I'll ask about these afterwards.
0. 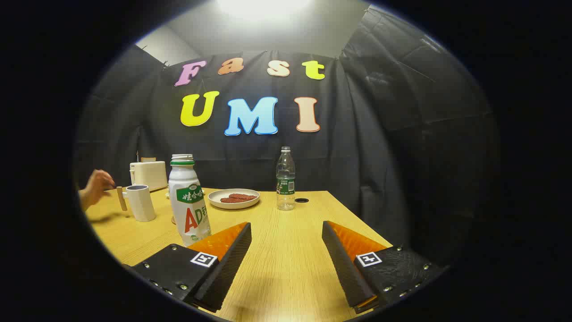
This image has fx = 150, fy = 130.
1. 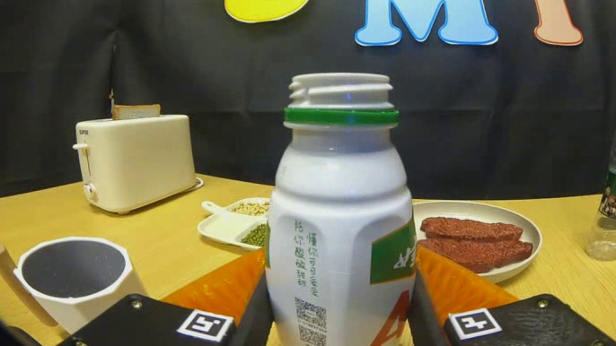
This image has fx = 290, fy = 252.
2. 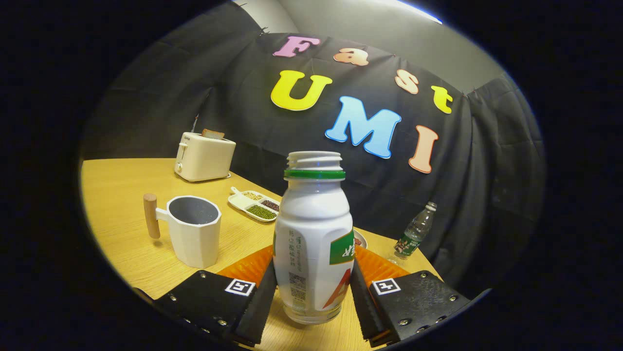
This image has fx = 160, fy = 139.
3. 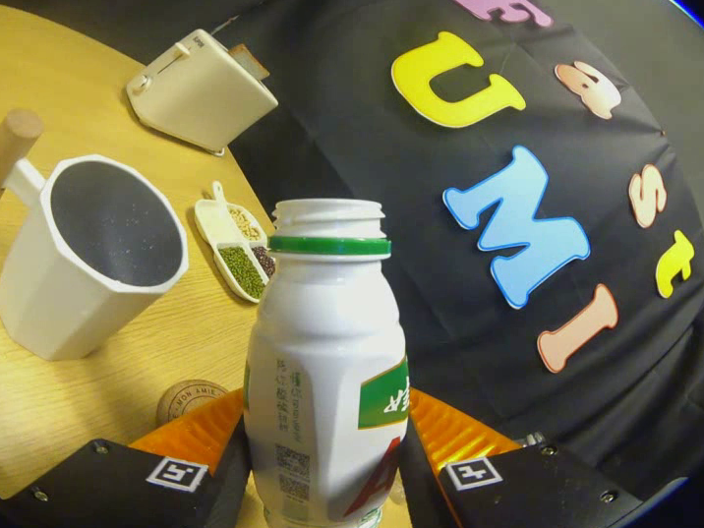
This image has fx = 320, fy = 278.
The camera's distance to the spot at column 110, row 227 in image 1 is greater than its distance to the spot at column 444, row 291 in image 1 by 10.8 inches.
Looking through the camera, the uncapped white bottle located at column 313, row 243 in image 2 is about 3.3 inches away.
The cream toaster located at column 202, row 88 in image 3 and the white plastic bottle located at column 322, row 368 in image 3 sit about 17.4 inches from each other.
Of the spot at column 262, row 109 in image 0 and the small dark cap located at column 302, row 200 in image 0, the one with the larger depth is the spot at column 262, row 109 in image 0.
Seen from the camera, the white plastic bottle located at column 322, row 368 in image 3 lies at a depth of 3.3 inches.
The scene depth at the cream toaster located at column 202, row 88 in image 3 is 13.4 inches.
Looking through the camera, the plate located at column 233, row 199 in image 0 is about 19.8 inches away.
